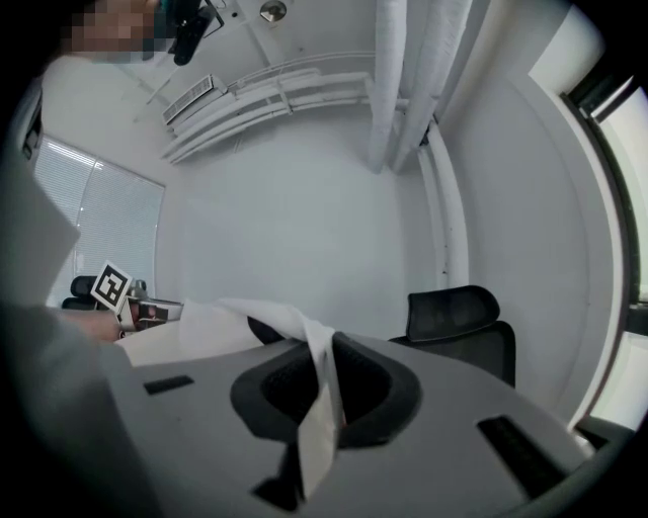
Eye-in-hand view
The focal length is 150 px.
Looking through the camera, the point at (302, 292) is about 1.32 m away.
Looking through the camera, the point at (282, 284) is about 1.35 m away.
Looking through the camera, the point at (384, 314) is about 1.18 m away.
Looking through the camera, the point at (308, 234) is about 1.34 m away.
Looking through the camera, the point at (311, 297) is about 1.30 m away.
